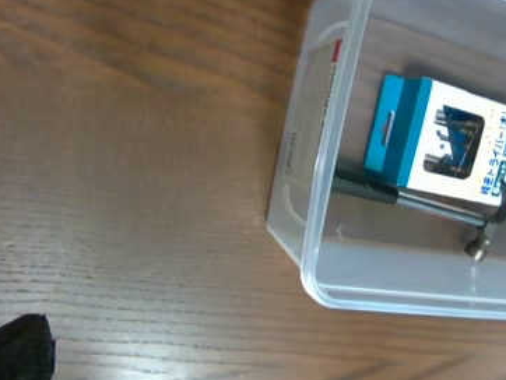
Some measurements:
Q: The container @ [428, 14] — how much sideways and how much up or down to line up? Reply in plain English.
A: Needs 8.9 centimetres to the right and 3.1 centimetres up to point at the container.
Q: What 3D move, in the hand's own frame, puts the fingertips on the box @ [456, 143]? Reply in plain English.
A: Measured from the fingertips in the end effector's frame, the box @ [456, 143] lies 11.0 centimetres to the right, 5.1 centimetres down and 22.7 centimetres forward.
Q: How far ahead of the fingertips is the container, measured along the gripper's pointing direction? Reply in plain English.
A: Roughly 26.1 centimetres ahead of the tips.
